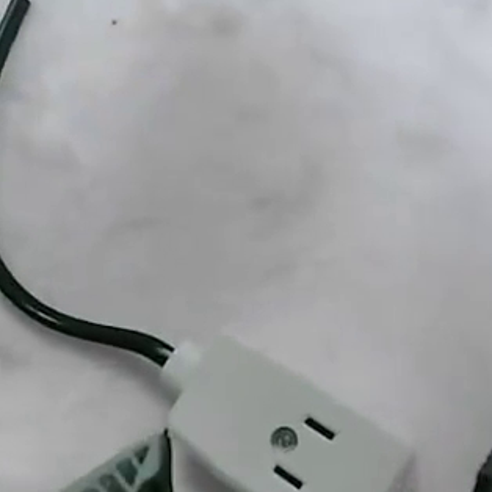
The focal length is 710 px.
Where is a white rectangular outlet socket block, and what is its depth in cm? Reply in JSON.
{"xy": [270, 434], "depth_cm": 13.4}
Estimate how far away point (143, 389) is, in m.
0.16
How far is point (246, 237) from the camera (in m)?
0.16
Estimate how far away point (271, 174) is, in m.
0.16
